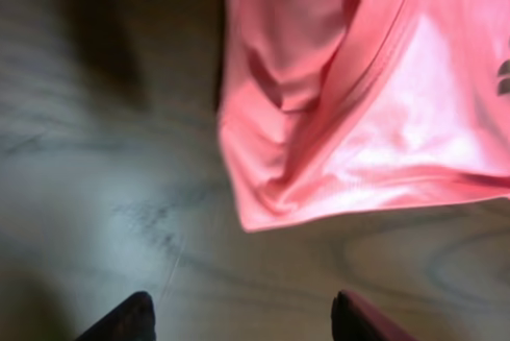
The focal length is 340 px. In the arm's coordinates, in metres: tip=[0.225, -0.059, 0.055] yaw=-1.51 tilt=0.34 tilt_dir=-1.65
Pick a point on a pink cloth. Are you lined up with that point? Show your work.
Pink cloth: pixel (398, 104)
Where the gripper would land: (190, 189)
Gap right in the picture ≈ 0.104 m
Gap up in the picture ≈ 0.032 m
Picture right, in the arm's axes = (cos(yaw), sin(yaw)) = (cos(-1.51), sin(-1.51)) = (0.061, -0.998)
Picture up, in the arm's axes = (-sin(yaw), cos(yaw)) = (0.998, 0.061)
Move = gap right * picture right + gap up * picture up = 0.104 * (0.061, -0.998) + 0.032 * (0.998, 0.061) = (0.038, -0.102) m
Goal = tip + move = (0.225, -0.059) + (0.038, -0.102) = (0.263, -0.161) m
Distance to move = sqrt(0.038^2 + (-0.102)^2) = 0.109 m
Lined up (within 0.02 m)? 0.109 >= 0.02, so no
